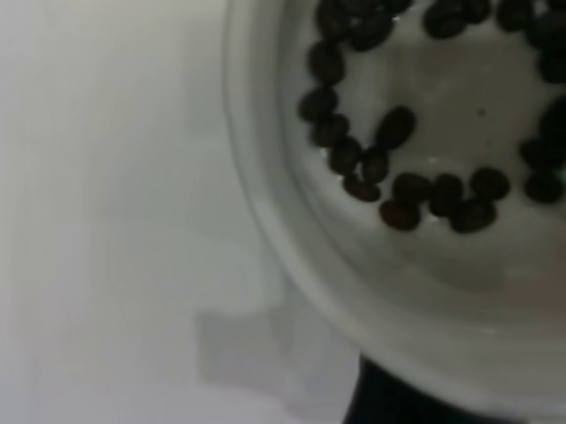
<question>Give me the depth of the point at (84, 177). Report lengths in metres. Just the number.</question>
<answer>0.195</answer>
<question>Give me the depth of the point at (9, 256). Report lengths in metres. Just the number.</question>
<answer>0.204</answer>
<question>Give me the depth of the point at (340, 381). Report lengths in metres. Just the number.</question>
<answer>0.187</answer>
